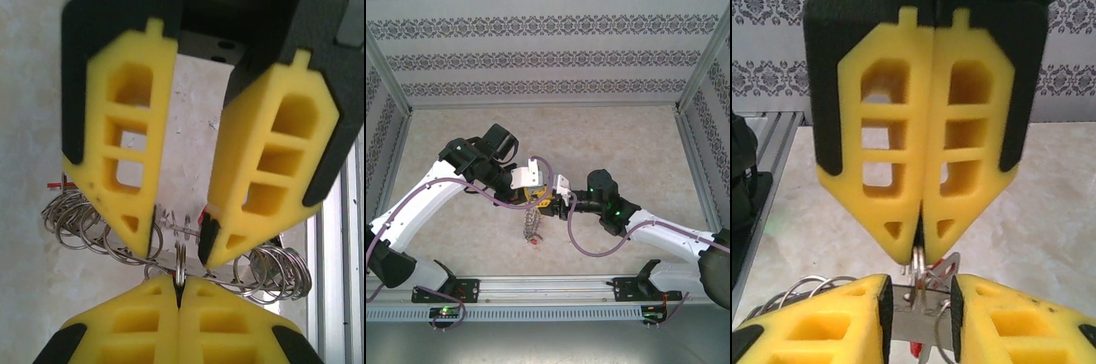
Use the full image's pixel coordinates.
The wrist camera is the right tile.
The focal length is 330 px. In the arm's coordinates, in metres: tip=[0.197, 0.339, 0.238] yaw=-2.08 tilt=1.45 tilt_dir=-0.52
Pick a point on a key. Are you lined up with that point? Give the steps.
Key: at (919, 289)
Going straight down, the gripper lands at: (920, 315)
Offset right in the image ~ -0.002 m
Offset up in the image ~ 0.005 m
Image right, in the arm's axes = (cos(yaw), sin(yaw)) = (cos(-2.08), sin(-2.08)) = (-0.487, -0.873)
Image up, in the arm's axes = (-sin(yaw), cos(yaw)) = (0.873, -0.487)
Move = offset right * image right + offset up * image up = -0.002 * (-0.487, -0.873) + 0.005 * (0.873, -0.487) = (0.005, -0.001) m
Goal = tip + move = (0.197, 0.339) + (0.005, -0.001) = (0.202, 0.338) m
Distance to move = sqrt(0.005**2 + (-0.001)**2) = 0.005 m
Lined up (within 0.02 m)? 0.005 < 0.02, so yes
